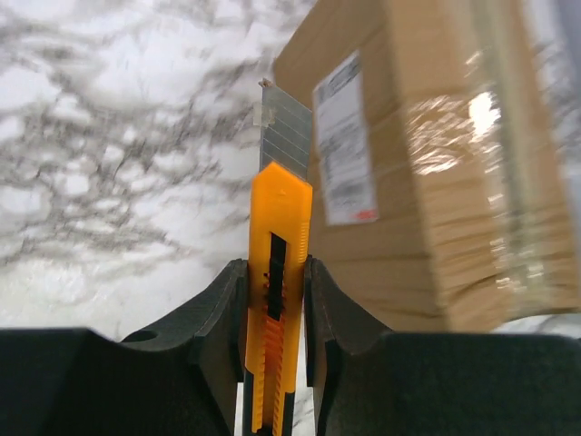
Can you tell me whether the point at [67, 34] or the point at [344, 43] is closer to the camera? The point at [344, 43]
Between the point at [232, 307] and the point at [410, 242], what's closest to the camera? The point at [232, 307]
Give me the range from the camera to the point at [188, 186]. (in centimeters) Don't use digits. Thirty-six centimetres
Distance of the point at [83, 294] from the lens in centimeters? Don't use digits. Thirty-two centimetres
